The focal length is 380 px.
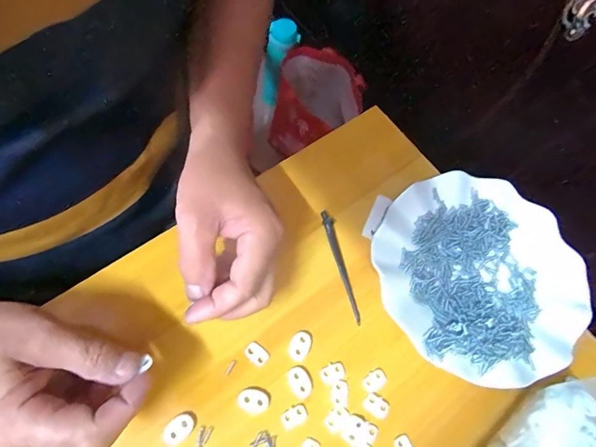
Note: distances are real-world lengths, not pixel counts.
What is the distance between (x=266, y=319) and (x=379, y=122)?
240mm

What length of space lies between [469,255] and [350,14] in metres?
0.578

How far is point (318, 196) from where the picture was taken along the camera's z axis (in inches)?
14.59

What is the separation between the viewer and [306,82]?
856 millimetres

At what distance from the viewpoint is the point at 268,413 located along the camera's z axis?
28.9cm

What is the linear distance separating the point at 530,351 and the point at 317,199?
22.0 centimetres

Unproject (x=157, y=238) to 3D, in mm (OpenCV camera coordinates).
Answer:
(-120, 13, 314)

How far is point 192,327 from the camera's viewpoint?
30.3 centimetres

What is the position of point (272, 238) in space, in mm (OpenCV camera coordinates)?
(-18, 10, 256)

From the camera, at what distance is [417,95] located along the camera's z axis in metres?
0.743

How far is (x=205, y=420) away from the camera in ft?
0.920

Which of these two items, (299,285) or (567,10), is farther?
(567,10)

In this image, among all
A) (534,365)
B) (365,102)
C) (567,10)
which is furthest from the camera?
(365,102)

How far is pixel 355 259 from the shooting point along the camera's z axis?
0.351m

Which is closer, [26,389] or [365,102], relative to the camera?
[26,389]

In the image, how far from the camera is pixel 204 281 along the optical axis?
0.827ft

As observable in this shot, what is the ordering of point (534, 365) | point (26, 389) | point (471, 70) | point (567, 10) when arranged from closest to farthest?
1. point (26, 389)
2. point (534, 365)
3. point (567, 10)
4. point (471, 70)

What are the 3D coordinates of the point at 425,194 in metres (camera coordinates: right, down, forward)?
(0.118, -0.027, 0.365)

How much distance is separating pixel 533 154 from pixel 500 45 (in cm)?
21.0

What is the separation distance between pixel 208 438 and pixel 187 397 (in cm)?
3.3

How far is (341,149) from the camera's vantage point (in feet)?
1.298

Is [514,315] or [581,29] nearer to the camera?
[514,315]

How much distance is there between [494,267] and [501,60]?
0.407 metres
